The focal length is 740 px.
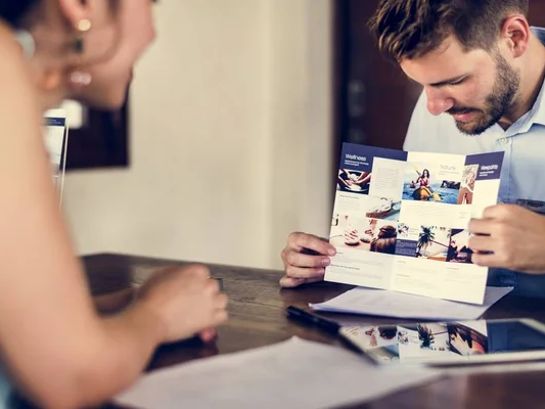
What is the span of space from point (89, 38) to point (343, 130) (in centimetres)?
303

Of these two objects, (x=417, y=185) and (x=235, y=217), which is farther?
(x=235, y=217)

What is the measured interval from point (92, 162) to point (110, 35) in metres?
2.19

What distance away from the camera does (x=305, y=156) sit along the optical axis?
12.3ft

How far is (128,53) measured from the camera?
3.06 feet

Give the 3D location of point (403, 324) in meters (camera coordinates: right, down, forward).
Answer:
(0.20, 0.19, 1.16)

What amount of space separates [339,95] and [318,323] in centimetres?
279

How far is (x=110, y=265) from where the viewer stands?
5.82ft

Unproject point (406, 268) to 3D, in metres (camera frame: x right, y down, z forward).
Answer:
(0.25, 0.12, 1.37)

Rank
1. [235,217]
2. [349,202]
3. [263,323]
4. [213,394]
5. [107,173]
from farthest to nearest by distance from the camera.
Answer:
[235,217] > [107,173] > [349,202] > [263,323] > [213,394]

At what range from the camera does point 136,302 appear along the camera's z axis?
3.20 ft

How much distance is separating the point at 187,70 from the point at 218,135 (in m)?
0.36

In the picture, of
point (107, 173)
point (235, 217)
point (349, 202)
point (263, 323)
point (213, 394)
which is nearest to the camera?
point (213, 394)

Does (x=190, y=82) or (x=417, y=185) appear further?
(x=190, y=82)

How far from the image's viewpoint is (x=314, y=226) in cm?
381

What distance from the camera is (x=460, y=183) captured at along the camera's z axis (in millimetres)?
1329

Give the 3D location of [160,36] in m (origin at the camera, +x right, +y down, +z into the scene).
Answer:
(-0.50, -0.74, 3.27)

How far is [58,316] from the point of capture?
77 cm

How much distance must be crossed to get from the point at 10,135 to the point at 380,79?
316 cm

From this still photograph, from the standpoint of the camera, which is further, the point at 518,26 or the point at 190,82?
the point at 190,82

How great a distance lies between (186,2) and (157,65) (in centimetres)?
35

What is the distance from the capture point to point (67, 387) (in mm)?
781

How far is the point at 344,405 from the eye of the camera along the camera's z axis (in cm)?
82
